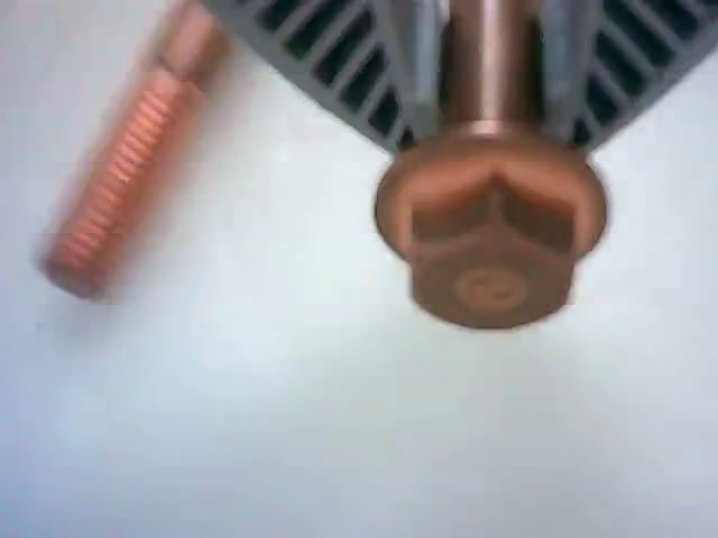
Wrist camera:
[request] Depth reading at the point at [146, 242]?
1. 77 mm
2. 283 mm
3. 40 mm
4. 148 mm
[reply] 4. 148 mm
